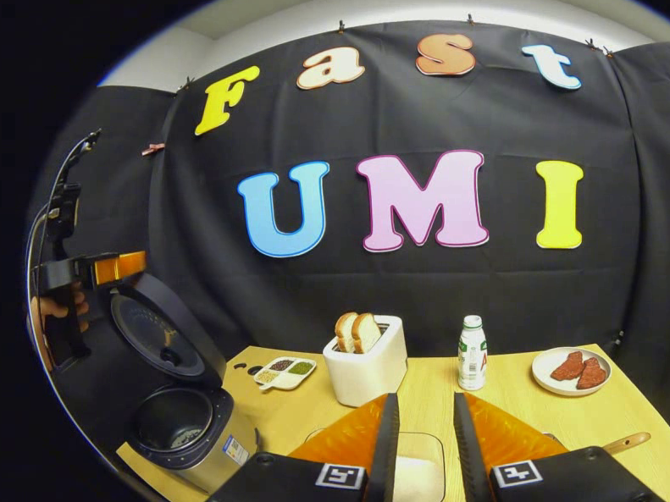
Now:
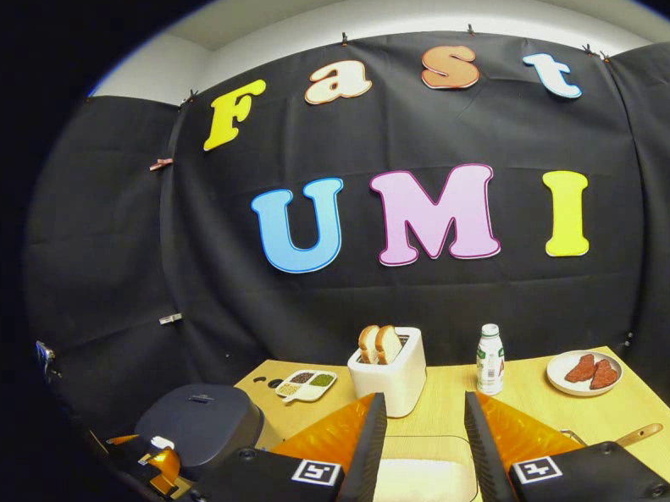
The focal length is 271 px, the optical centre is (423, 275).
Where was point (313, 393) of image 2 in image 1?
[291, 381]
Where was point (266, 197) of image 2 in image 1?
[252, 181]
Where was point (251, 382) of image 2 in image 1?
[231, 368]
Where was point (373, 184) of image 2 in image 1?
[359, 168]
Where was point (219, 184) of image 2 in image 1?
[208, 168]
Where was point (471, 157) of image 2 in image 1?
[462, 143]
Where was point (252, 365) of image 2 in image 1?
[234, 351]
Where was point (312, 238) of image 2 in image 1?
[297, 222]
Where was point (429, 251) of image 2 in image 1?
[414, 238]
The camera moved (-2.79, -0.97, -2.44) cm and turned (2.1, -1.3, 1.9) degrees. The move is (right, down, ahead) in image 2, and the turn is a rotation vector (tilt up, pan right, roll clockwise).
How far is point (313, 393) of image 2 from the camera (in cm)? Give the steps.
In image 1: (291, 381)
Lens distortion: too large to triangulate
Depth ≈ 59.5 cm
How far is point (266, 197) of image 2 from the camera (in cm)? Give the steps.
In image 1: (252, 181)
Lens distortion: too large to triangulate
Depth ≈ 72.3 cm
